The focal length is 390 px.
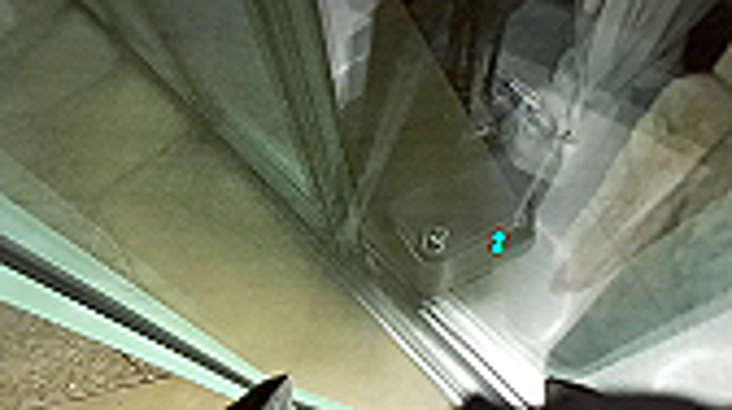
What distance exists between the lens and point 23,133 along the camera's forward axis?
20.0 centimetres

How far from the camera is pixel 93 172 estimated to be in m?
0.239

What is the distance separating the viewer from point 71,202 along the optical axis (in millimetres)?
229

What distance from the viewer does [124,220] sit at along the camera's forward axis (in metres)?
0.261

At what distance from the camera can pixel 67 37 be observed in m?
0.235

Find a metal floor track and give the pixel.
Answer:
(424, 338)

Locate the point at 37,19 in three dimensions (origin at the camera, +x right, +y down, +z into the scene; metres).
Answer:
(-0.180, -0.102, 0.215)

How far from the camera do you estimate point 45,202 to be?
0.215 m

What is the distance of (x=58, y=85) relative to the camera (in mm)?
217

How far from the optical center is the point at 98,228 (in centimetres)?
24.6

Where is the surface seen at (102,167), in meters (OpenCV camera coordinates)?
(-0.164, -0.023, 0.245)
